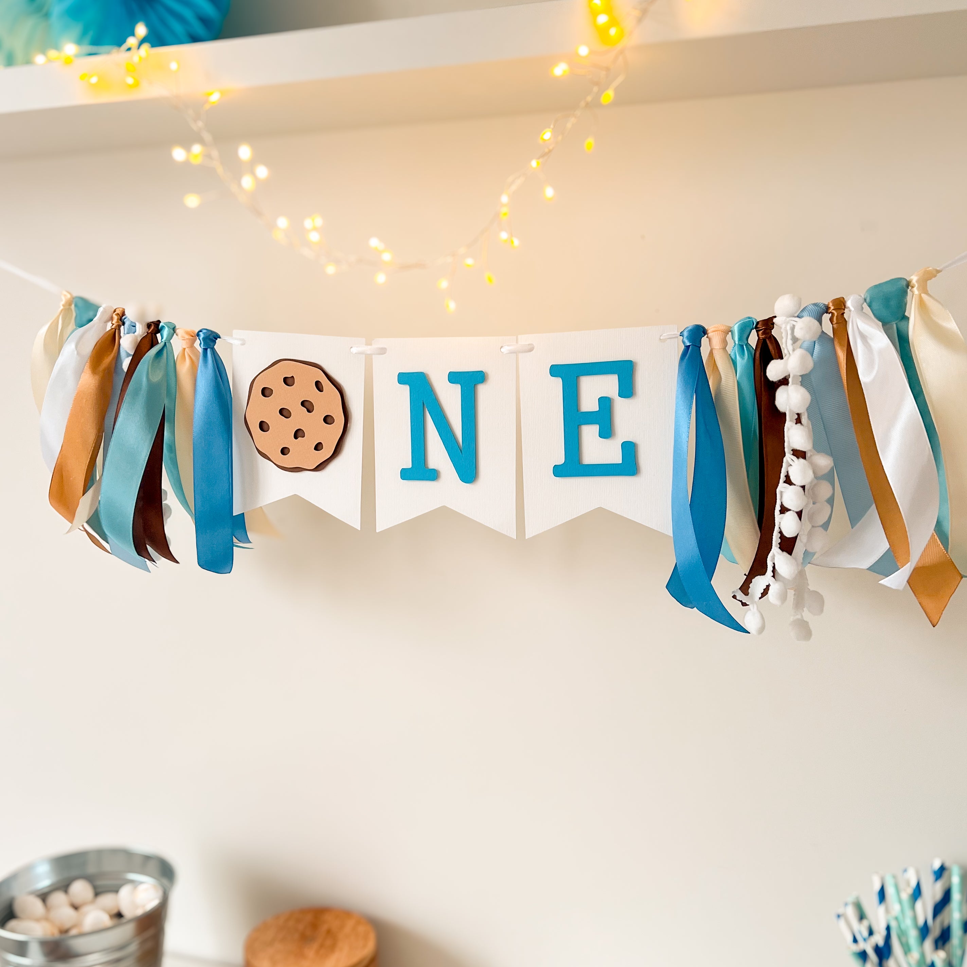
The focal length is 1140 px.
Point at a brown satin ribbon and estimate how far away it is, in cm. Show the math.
Location: (932, 559)
Edges: (828, 306), (938, 620)
Size in pixels = √((938 - 828)² + (620 - 306)²) = 333 px
True size ≈ 23.1 cm
Distance = focal length × true size / size in pixels = 1140 × 23.1 / 333 = 79.1 cm
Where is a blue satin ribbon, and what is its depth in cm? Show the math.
Location: (706, 488)
Edges: (692, 326), (703, 613)
Size in pixels = √((703 - 692)² + (613 - 326)²) = 287 px
True size ≈ 20.2 cm
Distance = focal length × true size / size in pixels = 1140 × 20.2 / 287 = 80.2 cm
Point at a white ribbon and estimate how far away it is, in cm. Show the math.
Location: (68, 383)
Edges: (45, 462), (103, 306)
Size in pixels = √((103 - 45)² + (462 - 306)²) = 166 px
True size ≈ 13.5 cm
Distance = focal length × true size / size in pixels = 1140 × 13.5 / 166 = 92.7 cm
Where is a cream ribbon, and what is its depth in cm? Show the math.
Location: (734, 450)
Edges: (717, 326), (748, 570)
Size in pixels = √((748 - 717)² + (570 - 326)²) = 246 px
True size ≈ 17.7 cm
Distance = focal length × true size / size in pixels = 1140 × 17.7 / 246 = 82.0 cm
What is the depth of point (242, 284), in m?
1.039
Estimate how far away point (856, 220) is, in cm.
92.0
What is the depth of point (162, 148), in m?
1.053
